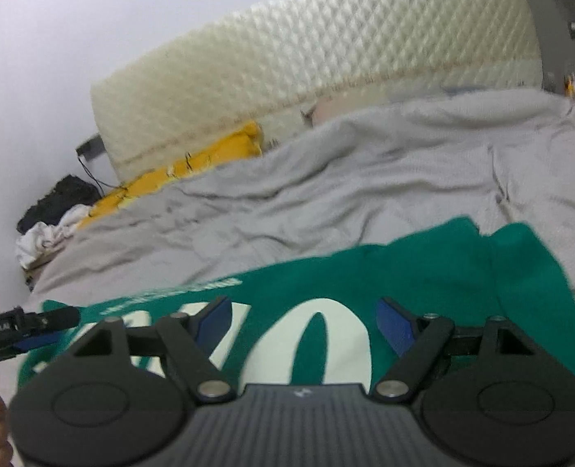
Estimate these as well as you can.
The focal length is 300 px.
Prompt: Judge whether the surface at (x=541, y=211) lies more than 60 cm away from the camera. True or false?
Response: false

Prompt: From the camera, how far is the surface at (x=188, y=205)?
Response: Looks like 69.0 cm.

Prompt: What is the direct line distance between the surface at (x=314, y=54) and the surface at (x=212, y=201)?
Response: My estimate is 59.8 cm.

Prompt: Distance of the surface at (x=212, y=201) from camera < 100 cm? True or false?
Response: true

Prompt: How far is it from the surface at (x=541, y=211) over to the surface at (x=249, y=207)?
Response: 52.9 cm

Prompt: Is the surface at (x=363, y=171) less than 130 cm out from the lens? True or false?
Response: true

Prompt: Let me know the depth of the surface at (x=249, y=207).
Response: Looks like 62.6 cm.

